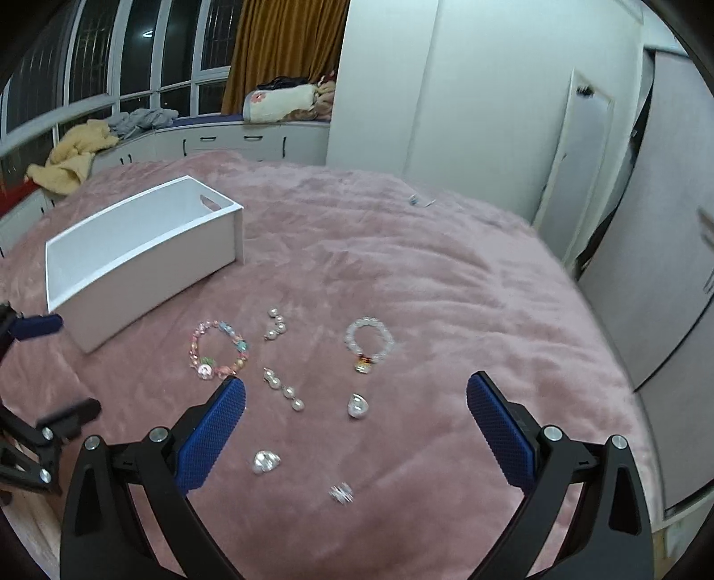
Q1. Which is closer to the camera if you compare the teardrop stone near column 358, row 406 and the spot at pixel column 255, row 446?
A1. the spot at pixel column 255, row 446

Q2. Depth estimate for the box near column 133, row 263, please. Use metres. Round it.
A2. roughly 0.24m

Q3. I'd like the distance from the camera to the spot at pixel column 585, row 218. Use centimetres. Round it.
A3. roughly 124cm

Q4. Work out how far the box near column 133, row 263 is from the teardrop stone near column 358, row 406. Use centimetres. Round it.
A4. roughly 30cm

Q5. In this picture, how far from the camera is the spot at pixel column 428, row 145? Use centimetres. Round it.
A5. roughly 116cm

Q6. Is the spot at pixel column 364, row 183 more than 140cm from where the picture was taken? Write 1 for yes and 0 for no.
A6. 0

